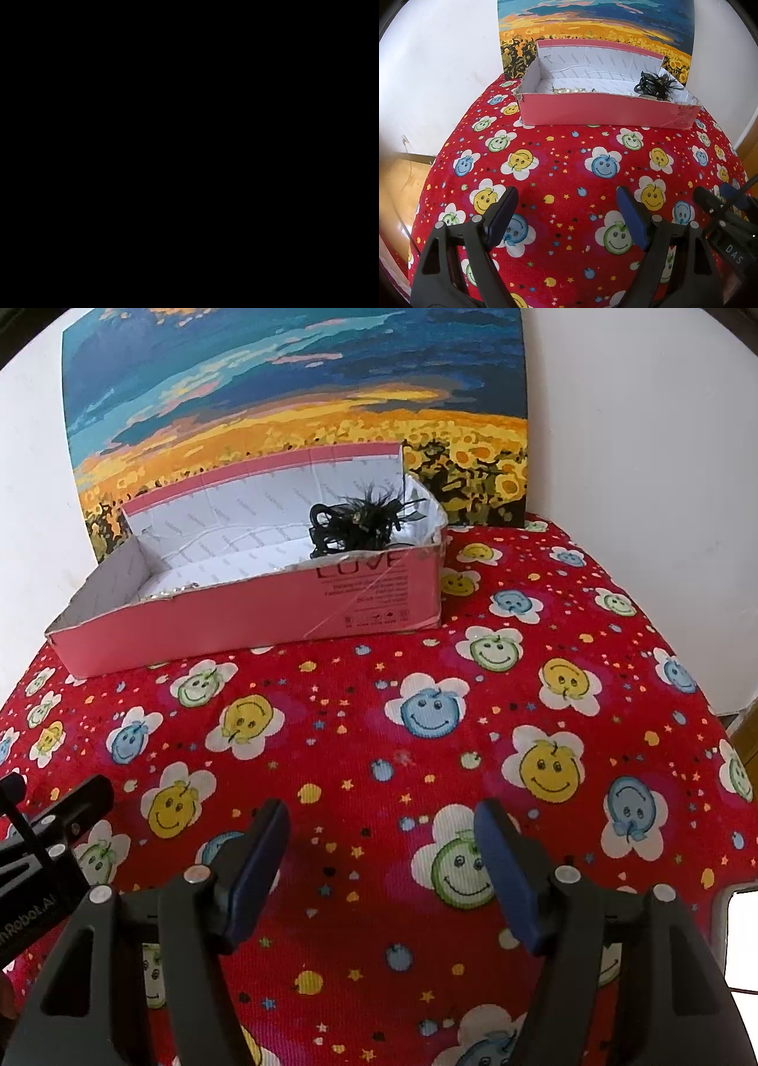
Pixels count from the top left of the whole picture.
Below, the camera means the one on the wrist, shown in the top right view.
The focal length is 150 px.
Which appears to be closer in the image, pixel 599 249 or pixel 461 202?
pixel 599 249

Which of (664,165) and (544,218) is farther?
(664,165)

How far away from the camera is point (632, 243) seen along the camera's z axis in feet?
0.303

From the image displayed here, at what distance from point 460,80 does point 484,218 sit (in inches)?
19.68

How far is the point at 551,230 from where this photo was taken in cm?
10.4

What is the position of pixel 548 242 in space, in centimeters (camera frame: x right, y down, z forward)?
(-1.4, 7.2, 9.8)

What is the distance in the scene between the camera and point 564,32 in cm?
23.4

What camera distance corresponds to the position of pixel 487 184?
13.1 centimetres

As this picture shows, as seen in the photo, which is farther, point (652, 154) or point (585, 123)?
point (585, 123)

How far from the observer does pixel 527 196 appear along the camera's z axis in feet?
0.410

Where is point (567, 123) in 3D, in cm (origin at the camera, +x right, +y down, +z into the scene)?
(0.1, -3.5, 18.3)

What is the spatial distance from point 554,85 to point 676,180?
25.7 cm

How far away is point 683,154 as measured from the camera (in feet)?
0.502

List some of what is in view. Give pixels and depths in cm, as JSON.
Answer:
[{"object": "open pink cardboard box", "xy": [607, 109], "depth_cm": 16.1}, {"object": "red smiley-print cloth", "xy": [568, 169], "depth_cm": 14.3}, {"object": "sunflower-field painting", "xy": [593, 31], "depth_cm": 22.7}]

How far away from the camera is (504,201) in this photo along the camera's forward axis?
0.087 metres

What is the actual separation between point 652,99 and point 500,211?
0.606 ft

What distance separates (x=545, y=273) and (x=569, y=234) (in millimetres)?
39

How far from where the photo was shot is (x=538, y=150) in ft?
0.518
